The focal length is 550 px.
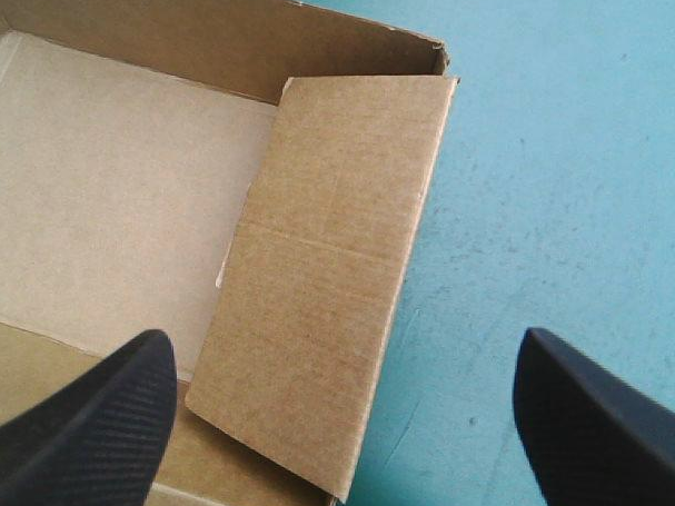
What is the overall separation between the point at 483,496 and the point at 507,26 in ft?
0.94

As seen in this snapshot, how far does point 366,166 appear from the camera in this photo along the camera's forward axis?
0.731ft

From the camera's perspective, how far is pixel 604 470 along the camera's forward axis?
0.289 ft

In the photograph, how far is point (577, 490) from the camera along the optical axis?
97 millimetres

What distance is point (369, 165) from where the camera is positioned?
22.2 cm

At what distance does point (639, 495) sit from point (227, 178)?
29.8cm

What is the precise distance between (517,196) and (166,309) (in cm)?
22.4

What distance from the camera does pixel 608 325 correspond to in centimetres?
32.5

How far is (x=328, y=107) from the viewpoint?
0.803ft

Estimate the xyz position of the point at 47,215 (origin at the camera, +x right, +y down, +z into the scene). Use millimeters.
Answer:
(-179, -24, 341)

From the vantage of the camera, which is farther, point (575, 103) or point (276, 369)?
point (575, 103)

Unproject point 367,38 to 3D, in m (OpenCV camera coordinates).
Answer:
(0.014, -0.102, 0.257)

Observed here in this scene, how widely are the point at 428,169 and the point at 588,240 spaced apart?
0.17m

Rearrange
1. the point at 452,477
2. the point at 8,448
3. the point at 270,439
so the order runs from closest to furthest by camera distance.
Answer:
1. the point at 8,448
2. the point at 270,439
3. the point at 452,477

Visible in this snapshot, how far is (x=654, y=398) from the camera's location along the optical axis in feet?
1.05

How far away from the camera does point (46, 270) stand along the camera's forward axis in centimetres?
33.6

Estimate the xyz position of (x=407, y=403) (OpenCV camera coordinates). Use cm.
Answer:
(4.0, 8.6, 32.1)

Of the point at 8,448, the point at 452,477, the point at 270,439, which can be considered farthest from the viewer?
the point at 452,477

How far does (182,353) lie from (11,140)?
0.18 m

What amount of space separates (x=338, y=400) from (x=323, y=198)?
82mm

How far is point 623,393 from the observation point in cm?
9.3

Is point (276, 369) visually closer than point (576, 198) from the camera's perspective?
Yes

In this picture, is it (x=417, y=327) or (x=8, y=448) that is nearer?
(x=8, y=448)
